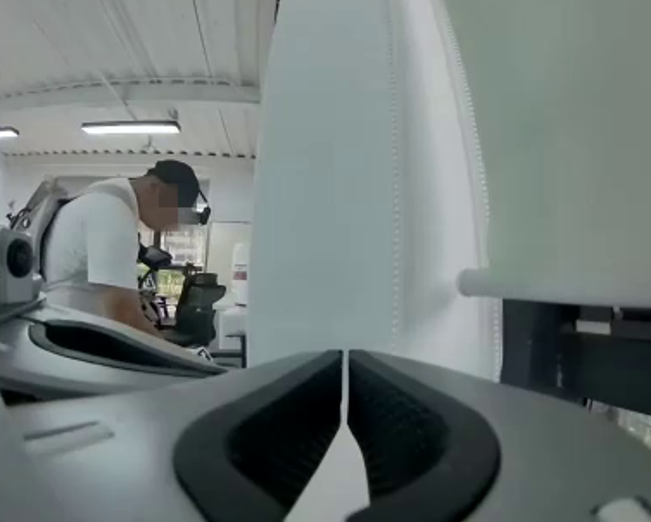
1. hey which is further back, pixel (237, 279) or pixel (147, 97)
Pixel (147, 97).
2. Pixel (175, 30) closer than 300 centimeters to the lens? Reply YES or NO.
YES.
3. Please tell me the depth of pixel (130, 61) as seen from the camera. No need to be exact.
Approximately 164 centimeters.
4. Along the viewing direction, how far away is pixel (151, 37)? No need to be exact.
Approximately 142 centimeters.
5. Find the depth of pixel (147, 56). No need to be exact.
Approximately 162 centimeters.
6. So how far away from us is pixel (228, 101) in this picture? No need to be exact.
Approximately 218 centimeters.
